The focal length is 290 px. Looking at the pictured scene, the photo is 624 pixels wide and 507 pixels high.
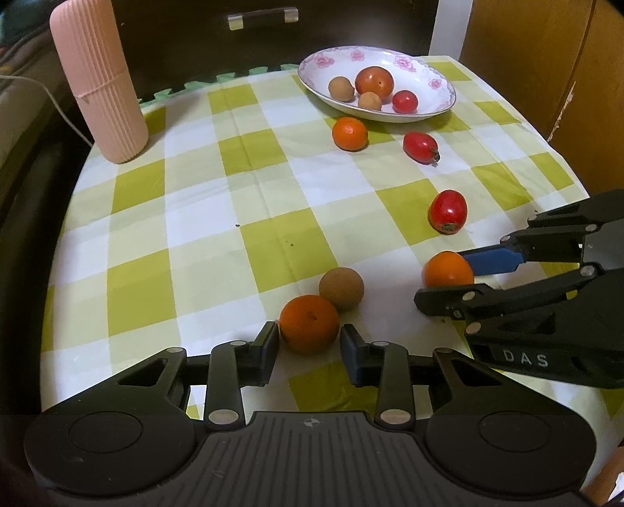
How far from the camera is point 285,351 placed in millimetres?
165

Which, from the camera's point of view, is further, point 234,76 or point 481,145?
point 234,76

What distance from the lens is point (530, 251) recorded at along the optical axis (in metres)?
0.140

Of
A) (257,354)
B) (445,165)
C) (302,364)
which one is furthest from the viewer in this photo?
(445,165)

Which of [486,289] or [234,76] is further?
[234,76]

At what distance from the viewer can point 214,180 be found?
0.233 metres

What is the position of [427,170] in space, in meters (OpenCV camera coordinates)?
(0.107, -0.087, 0.246)

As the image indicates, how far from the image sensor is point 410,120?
0.826 ft

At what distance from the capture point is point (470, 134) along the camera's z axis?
0.910ft

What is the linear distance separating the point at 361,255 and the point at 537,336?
135 mm

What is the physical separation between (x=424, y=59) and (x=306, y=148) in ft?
1.017

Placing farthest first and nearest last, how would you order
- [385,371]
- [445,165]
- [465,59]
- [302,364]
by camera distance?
[465,59], [445,165], [302,364], [385,371]

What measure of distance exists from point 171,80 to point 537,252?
0.449 metres

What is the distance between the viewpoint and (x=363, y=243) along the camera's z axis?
20.5 cm

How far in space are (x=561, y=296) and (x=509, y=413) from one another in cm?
6.8

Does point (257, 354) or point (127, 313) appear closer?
point (257, 354)

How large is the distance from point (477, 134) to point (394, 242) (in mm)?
204

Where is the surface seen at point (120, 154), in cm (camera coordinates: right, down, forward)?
(-19.3, -11.1, 23.5)

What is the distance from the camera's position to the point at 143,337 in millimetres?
163

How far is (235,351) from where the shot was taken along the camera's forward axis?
103mm

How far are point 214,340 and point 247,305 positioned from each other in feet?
0.099

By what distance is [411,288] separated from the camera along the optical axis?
7.42 inches

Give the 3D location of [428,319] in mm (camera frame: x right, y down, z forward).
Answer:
(76, 36, 177)
